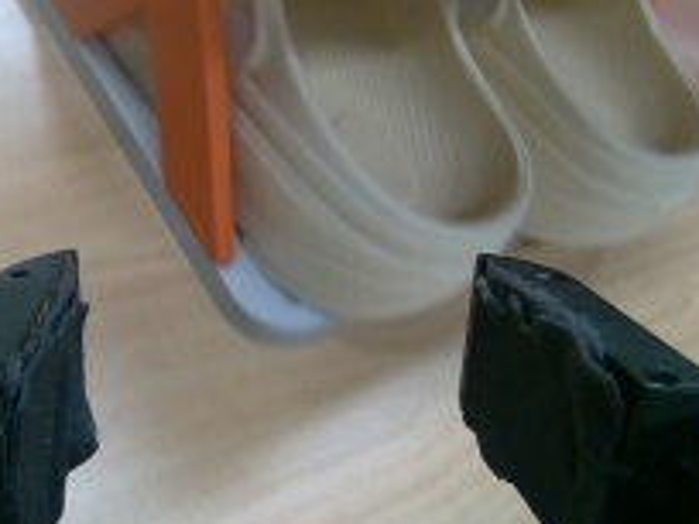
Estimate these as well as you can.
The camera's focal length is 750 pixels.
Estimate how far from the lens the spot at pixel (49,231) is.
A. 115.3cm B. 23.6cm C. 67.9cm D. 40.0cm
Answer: B
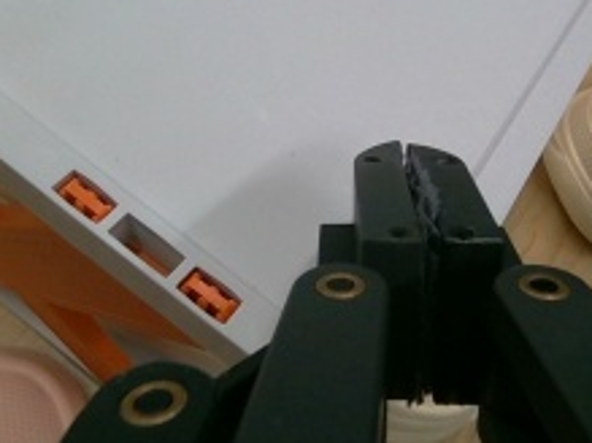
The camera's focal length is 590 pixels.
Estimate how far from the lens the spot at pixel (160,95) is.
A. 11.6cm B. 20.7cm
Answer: A
